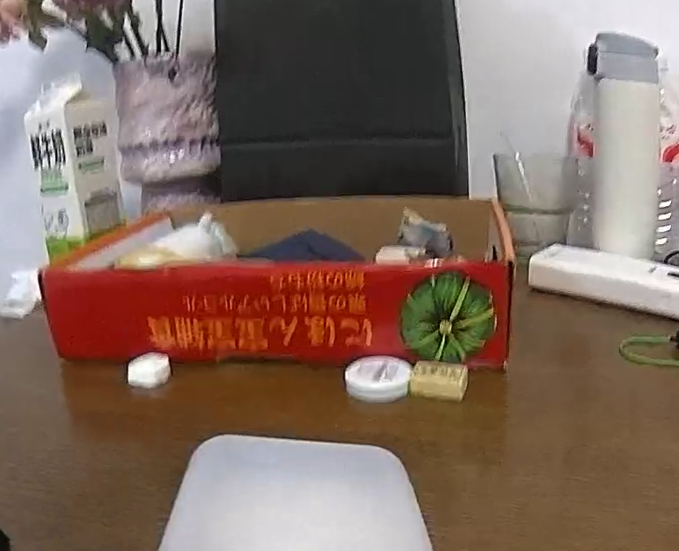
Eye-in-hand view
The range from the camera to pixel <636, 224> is fifty-six centimetres.
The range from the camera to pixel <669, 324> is forty-seven centimetres.
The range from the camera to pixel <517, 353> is forty-three centimetres.
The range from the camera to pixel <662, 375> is thirty-nine centimetres.
